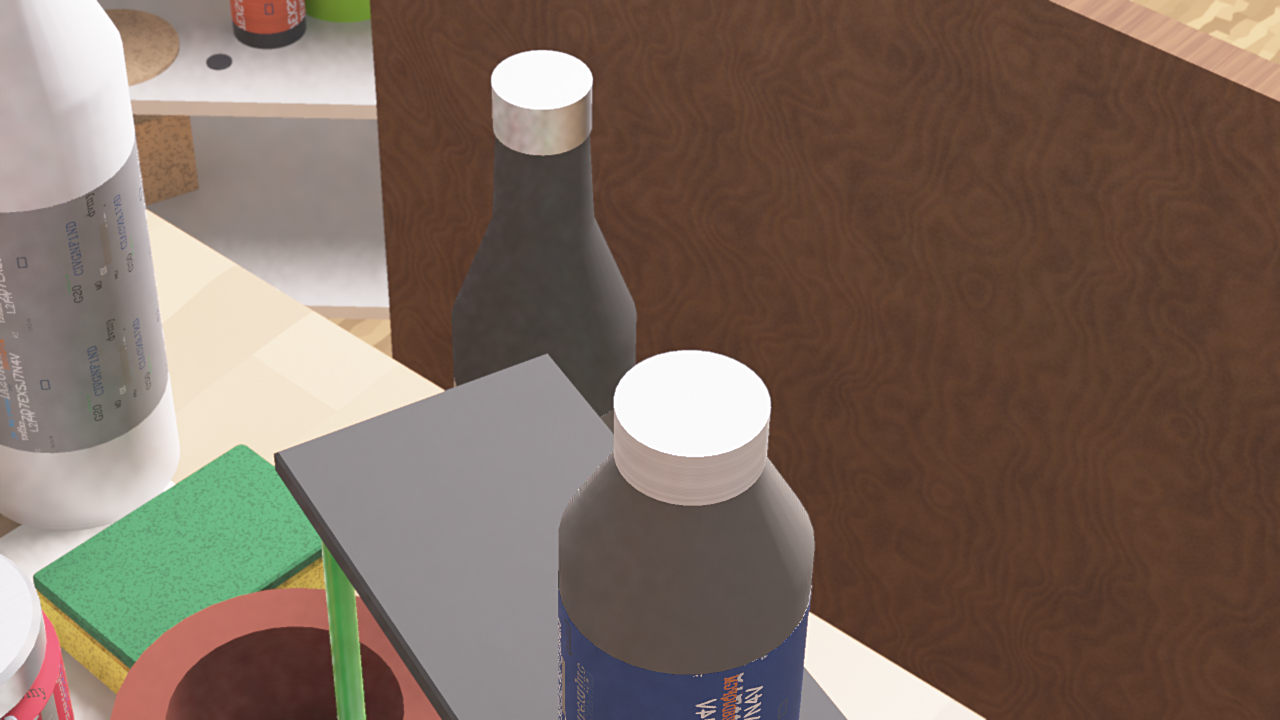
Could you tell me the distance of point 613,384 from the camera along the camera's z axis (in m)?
0.805

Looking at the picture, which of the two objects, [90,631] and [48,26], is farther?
[90,631]

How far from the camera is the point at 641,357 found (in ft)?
3.966

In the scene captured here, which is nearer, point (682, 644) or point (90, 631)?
point (682, 644)

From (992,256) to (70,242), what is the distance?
378mm

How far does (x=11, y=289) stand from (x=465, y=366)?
0.165 m

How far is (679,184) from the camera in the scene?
1123 millimetres

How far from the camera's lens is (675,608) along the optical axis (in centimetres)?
48.5

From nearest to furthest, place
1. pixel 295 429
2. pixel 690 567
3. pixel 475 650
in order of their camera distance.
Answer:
pixel 690 567 < pixel 475 650 < pixel 295 429

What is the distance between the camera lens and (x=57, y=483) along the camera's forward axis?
2.983ft

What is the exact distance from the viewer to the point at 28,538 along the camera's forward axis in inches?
36.33

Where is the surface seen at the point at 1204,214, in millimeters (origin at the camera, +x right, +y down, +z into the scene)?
(210, -54, 932)

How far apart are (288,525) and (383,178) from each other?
1.363ft

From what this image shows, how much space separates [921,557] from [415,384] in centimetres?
28.0

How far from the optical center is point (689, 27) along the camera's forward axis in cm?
106.5

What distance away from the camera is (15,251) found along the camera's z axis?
83.7 centimetres

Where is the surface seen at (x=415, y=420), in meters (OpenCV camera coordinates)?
(-0.059, 0.016, 0.653)
